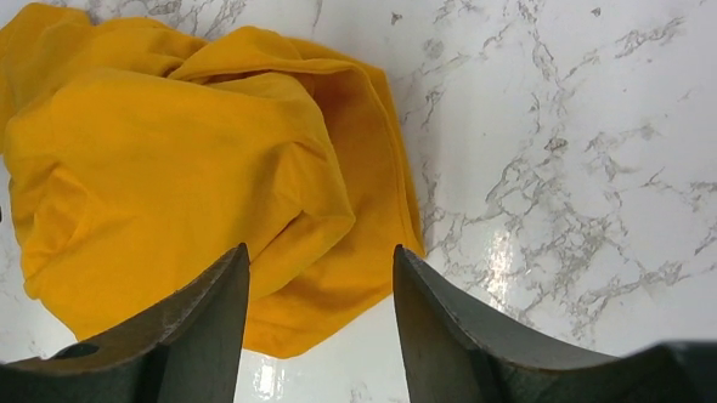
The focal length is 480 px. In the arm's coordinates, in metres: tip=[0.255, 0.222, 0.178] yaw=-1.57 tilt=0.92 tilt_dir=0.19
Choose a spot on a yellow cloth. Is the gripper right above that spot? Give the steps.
Yellow cloth: pixel (162, 148)
Spot straight below the gripper: (380, 234)
Offset right in the picture: about -0.093 m
Offset up in the picture: about 0.046 m
Picture right, in the arm's axes = (cos(yaw), sin(yaw)) = (cos(-1.57), sin(-1.57)) = (0.001, -1.000)
Picture up, in the arm's axes = (-sin(yaw), cos(yaw)) = (1.000, 0.001)
Move = offset right * picture right + offset up * picture up = -0.093 * (0.001, -1.000) + 0.046 * (1.000, 0.001) = (0.046, 0.093) m
New position = tip + move = (0.255, 0.222) + (0.046, 0.093) = (0.301, 0.315) m
Length of the move = sqrt(0.046^2 + 0.093^2) = 0.104 m
Lined up (within 0.02 m)? 0.104 >= 0.02, so no
